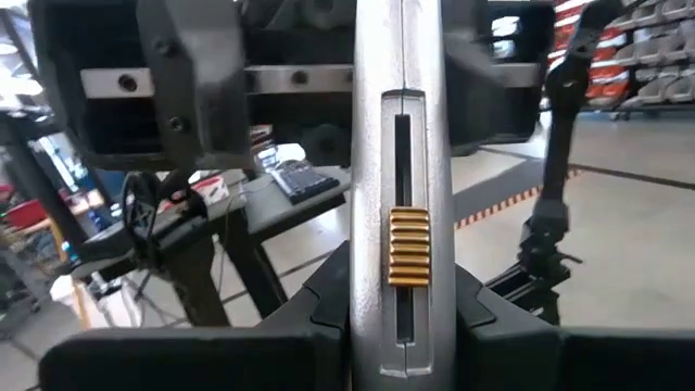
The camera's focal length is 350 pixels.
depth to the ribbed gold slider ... 6.2 centimetres
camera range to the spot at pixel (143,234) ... 39.9 centimetres
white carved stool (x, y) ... no white carved stool visible
